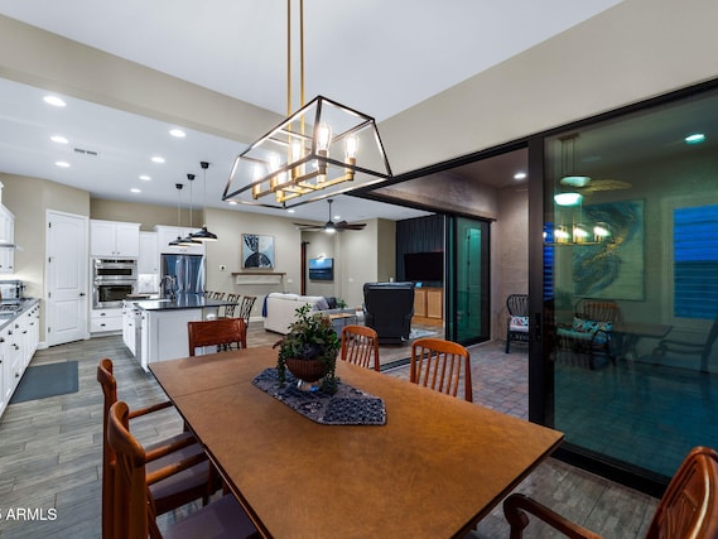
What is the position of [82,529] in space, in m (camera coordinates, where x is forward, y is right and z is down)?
(1.79, -1.44, 1.36)

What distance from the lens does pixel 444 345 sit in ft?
6.20

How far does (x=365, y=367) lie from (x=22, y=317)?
426cm

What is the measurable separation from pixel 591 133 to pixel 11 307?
620cm

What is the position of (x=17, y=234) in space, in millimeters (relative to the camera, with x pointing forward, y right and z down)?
(5440, -5365, -555)

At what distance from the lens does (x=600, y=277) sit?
2.13 meters

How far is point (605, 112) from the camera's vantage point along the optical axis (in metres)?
2.01

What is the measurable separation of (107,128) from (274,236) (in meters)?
5.38

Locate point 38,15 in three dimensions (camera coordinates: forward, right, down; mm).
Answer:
(2218, -2054, -1629)

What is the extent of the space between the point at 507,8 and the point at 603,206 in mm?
1366

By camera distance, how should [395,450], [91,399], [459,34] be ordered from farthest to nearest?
[91,399] > [459,34] > [395,450]

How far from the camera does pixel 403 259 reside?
9.74 meters

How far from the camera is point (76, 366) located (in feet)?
15.4

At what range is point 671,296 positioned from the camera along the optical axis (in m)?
1.86

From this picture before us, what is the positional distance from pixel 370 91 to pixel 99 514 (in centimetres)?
351

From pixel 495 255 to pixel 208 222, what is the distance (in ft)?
20.9

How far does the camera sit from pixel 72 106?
3.32m

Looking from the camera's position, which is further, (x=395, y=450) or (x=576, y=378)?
(x=576, y=378)

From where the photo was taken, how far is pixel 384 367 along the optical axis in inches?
177

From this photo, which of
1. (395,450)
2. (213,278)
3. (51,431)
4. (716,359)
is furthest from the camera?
(213,278)

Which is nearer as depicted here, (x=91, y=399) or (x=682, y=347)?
(x=682, y=347)

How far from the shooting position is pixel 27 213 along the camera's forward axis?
5.58m

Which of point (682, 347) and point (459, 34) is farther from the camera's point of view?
point (459, 34)
